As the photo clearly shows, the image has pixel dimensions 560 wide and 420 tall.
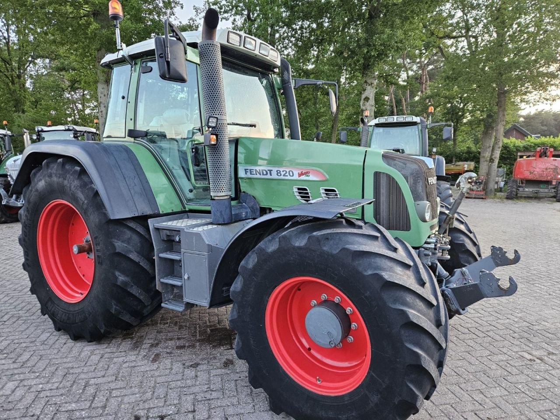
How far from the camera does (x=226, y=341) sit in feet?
10.6

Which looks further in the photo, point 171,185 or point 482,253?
point 482,253

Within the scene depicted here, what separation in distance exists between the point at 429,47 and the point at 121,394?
67.6ft

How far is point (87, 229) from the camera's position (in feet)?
10.3

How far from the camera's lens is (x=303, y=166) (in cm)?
277

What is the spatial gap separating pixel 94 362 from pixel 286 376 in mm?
1742

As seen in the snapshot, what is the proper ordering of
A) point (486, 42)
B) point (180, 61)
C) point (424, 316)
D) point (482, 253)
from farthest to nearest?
point (486, 42) > point (482, 253) > point (180, 61) > point (424, 316)

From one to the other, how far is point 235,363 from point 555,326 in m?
3.24

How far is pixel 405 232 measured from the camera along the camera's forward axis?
103 inches

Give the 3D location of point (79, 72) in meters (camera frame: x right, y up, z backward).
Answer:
(-8.77, 6.03, -15.70)

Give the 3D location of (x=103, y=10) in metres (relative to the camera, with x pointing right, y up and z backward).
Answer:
(-5.19, 5.87, -10.55)

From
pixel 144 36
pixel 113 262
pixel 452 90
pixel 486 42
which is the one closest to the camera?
pixel 113 262

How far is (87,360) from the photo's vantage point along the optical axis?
294 cm

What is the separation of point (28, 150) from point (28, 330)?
175 centimetres

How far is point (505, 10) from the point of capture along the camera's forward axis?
12945mm

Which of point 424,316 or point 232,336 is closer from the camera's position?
point 424,316

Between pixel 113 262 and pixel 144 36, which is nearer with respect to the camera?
pixel 113 262

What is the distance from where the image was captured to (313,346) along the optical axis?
2.29 meters

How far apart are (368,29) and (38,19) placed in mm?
10477

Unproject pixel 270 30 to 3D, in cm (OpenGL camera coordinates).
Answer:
(-40, 728, -1452)

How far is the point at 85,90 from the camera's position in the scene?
2338 centimetres

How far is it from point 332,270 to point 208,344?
5.88 ft

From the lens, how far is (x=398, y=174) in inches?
101
